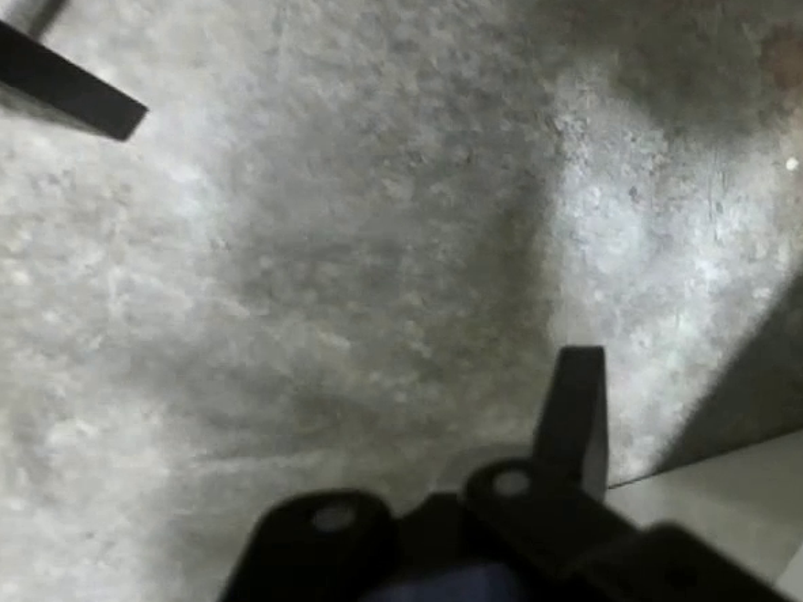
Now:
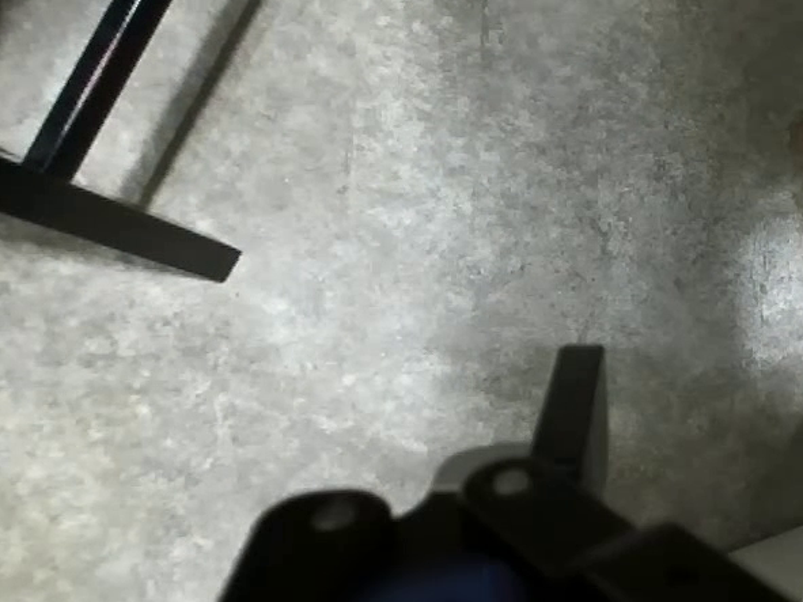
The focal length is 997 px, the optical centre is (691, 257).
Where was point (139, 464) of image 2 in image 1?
[13, 337]
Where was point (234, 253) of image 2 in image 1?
[140, 109]
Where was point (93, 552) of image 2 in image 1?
out of view
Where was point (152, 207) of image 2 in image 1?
[46, 45]
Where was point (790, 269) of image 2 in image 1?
[747, 190]
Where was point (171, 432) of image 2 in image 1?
[54, 305]
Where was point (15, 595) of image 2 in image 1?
out of view
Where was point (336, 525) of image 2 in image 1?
on the gripper
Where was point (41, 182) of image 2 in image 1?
out of view
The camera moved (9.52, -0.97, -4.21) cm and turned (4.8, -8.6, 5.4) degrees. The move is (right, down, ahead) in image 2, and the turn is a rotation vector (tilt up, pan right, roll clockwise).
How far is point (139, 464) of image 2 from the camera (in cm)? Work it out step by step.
Same point in image 1: (13, 337)
Lens distortion: small
Without the rotation = (13, 337) rotated by (-4.8, 8.6, -5.4) degrees = (219, 464)
Shift in x = 219 - 139 = 80 px
Pixels from centre = 219 - 691 = -472 px
Depth = (focal length * move right - pixels from centre * move ahead) / shift = (997 * 9.52 - (-472) * (-4.21)) / 80 = (9491.44 - 1987.12) / 80 = 7504.32 / 80 = 93.8 cm
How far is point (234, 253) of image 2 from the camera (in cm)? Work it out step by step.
Same point in image 1: (140, 109)
Lens distortion: small
Without the rotation = (140, 109) rotated by (-4.8, 8.6, -5.4) degrees = (318, 242)
Shift in x = 318 - 234 = 84 px
Pixels from centre = 318 - 691 = -373 px
Depth = (focal length * move right - pixels from centre * move ahead) / shift = (997 * 9.52 - (-373) * (-4.21)) / 84 = (9491.44 - 1570.33) / 84 = 7921.11 / 84 = 94.3 cm
